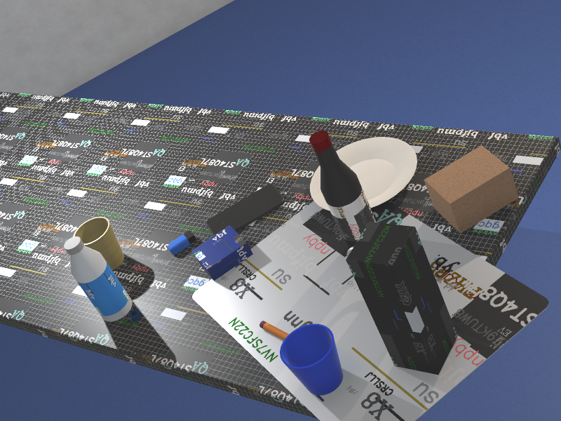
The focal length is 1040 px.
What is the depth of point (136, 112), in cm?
228.0
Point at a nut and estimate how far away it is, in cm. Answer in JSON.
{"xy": [134, 315], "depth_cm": 176.5}
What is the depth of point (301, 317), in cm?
161.2
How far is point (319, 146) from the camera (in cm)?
153.6
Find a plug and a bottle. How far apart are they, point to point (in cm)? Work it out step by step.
Plug: pixel (181, 243), depth ≈ 184.2 cm
Bottle: pixel (97, 281), depth ≈ 171.9 cm
Offset across the image ≈ 14.1 cm
Depth offset = 184.2 - 171.9 = 12.3 cm
Distance = sqrt(offset across the image^2 + depth offset^2) = sqrt(14.1^2 + 12.3^2) = 18.7 cm
